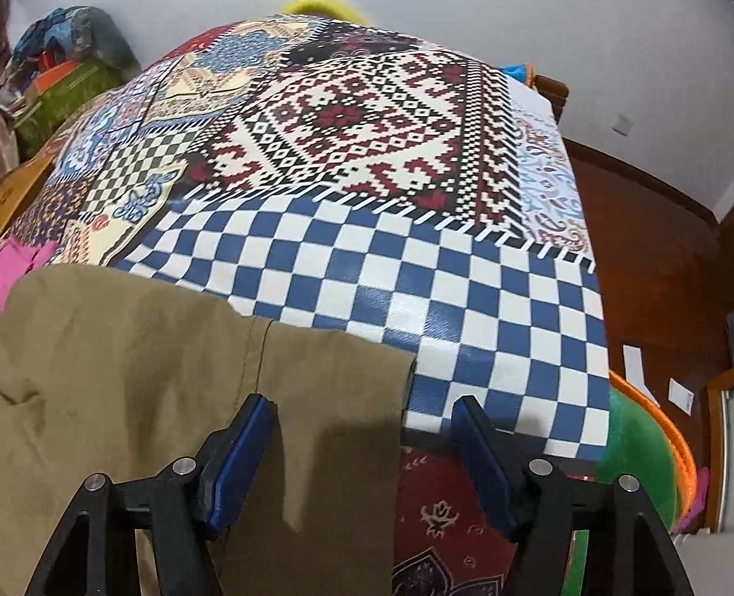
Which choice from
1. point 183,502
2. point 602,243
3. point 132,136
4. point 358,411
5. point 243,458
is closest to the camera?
point 183,502

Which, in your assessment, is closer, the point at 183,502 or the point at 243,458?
the point at 183,502

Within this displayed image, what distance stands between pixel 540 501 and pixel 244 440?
7.6 cm

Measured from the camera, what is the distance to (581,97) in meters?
0.991

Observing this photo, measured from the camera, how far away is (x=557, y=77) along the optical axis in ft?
3.132

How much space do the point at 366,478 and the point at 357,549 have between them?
25 mm

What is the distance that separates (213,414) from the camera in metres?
0.105

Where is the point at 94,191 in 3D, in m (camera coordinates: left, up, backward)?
(0.330, 0.139, -0.280)

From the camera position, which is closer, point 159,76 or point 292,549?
point 292,549

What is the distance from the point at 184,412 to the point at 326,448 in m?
0.056

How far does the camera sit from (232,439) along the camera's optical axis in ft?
0.251

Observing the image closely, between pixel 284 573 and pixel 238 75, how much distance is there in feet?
1.681

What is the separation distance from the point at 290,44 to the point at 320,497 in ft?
1.867

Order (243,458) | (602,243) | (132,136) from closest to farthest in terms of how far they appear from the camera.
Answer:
1. (243,458)
2. (132,136)
3. (602,243)

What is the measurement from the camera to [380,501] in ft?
0.304

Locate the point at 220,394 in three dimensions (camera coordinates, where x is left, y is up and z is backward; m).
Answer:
(0.054, -0.035, -0.109)

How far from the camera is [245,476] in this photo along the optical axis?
7.2 centimetres

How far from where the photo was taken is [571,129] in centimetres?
115.0

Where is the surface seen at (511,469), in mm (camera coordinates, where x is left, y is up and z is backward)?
(-35, -41, -66)

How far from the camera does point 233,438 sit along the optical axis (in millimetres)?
77

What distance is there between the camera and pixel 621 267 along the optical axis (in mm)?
913

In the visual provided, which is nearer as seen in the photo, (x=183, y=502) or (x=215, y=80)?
(x=183, y=502)
